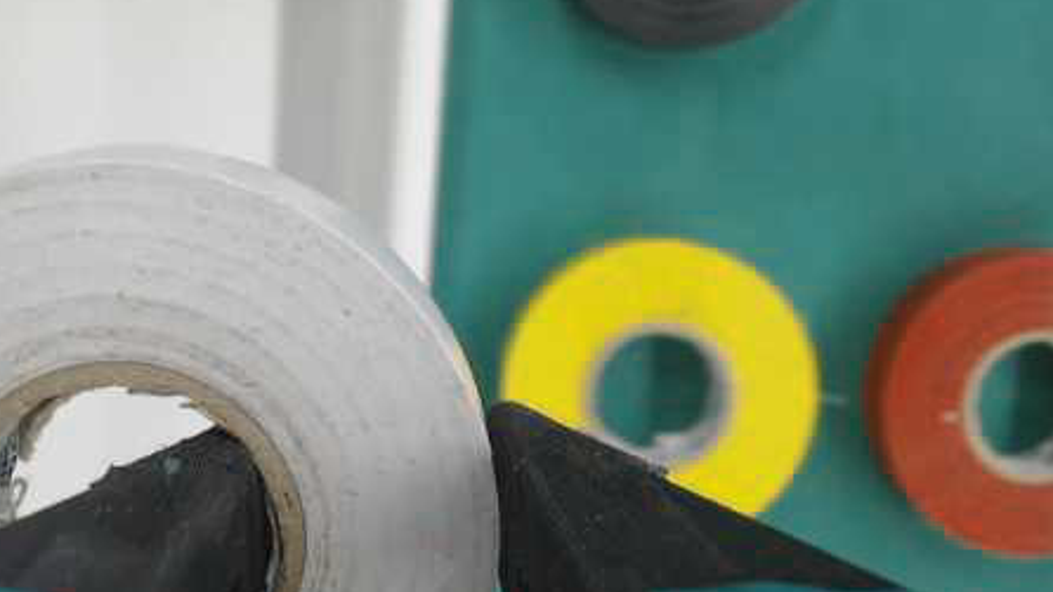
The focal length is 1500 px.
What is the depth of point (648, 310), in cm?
36.1
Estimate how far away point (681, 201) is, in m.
0.374
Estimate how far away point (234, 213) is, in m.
0.136
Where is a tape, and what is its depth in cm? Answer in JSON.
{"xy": [664, 286], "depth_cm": 36.0}
